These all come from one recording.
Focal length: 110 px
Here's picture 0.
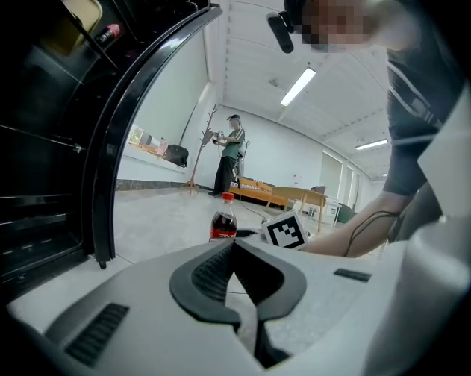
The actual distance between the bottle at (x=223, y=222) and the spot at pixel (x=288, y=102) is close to 10.5 feet.
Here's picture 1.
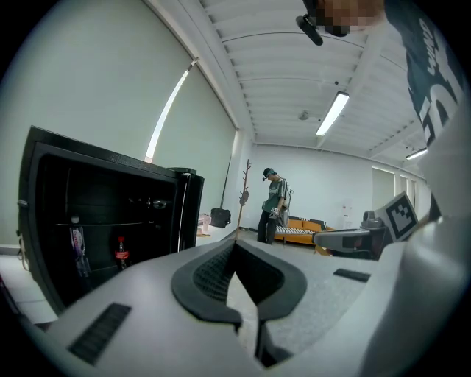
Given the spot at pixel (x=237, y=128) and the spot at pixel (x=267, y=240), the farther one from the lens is the spot at pixel (x=237, y=128).
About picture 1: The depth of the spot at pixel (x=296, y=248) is 7.0 feet.
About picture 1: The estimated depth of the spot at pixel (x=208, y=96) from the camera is 4.5 feet.
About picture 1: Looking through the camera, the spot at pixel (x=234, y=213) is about 8.7 feet away.
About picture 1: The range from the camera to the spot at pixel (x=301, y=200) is 9.6 feet.
